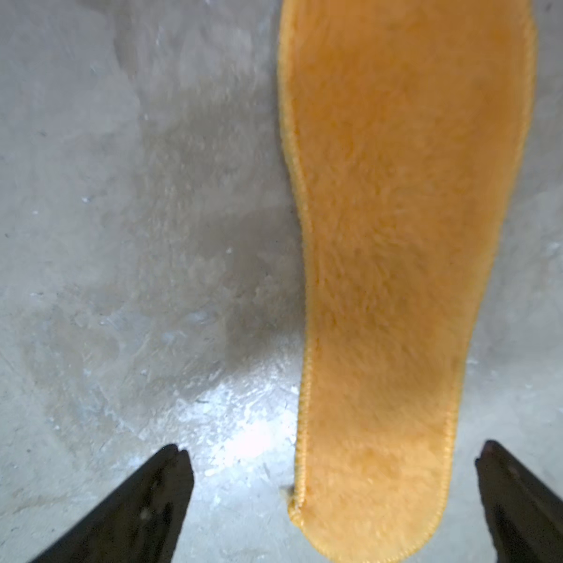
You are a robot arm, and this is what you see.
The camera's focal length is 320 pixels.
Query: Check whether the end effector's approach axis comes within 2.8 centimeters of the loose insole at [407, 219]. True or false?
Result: false
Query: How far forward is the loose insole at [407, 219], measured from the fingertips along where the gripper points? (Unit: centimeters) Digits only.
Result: 4.4
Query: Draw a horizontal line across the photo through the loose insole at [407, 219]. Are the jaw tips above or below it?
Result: below
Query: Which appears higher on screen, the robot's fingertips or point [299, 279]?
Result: point [299, 279]
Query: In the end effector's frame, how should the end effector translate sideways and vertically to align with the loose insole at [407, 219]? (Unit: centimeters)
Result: right by 2.6 and up by 5.7
